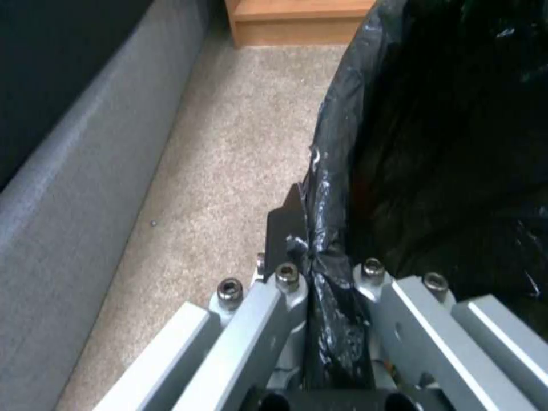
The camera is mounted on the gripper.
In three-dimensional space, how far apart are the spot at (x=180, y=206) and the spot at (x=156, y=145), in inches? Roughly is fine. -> 5 in
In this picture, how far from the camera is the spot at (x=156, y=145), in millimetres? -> 548 mm
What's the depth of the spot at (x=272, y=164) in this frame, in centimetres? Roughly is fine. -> 52 cm
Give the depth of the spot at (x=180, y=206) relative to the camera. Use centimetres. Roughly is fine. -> 50 cm
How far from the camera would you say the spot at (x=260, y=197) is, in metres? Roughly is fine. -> 0.49 m
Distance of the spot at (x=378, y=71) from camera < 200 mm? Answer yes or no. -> Yes
